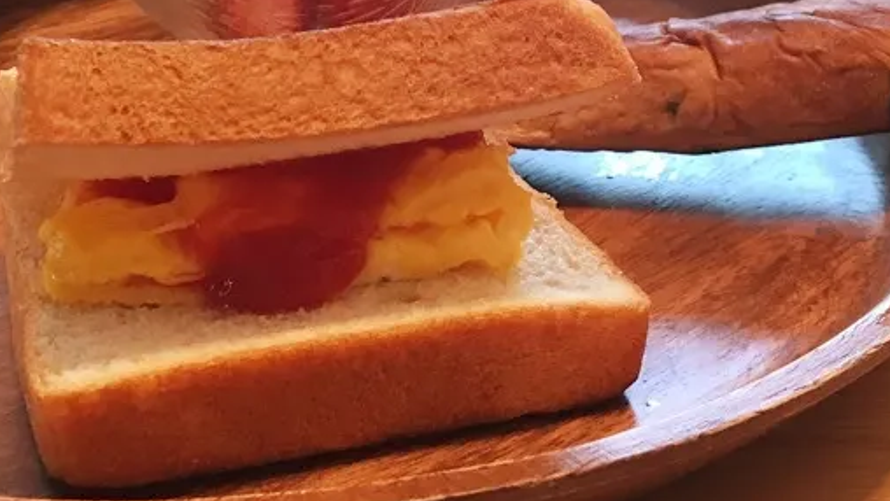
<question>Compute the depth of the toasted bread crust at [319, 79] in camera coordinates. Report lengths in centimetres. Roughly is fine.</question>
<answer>Approx. 48 cm.</answer>
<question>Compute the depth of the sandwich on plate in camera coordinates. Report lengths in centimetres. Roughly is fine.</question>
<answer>Approx. 49 cm.</answer>
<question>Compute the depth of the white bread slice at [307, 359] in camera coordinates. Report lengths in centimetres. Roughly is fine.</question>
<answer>Approx. 47 cm.</answer>
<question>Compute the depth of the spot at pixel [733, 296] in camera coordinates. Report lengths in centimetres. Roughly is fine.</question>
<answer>Approx. 53 cm.</answer>
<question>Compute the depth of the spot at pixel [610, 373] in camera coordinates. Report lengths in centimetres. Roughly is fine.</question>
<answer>Approx. 49 cm.</answer>
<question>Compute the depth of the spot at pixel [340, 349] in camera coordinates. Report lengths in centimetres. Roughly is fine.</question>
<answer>Approx. 48 cm.</answer>
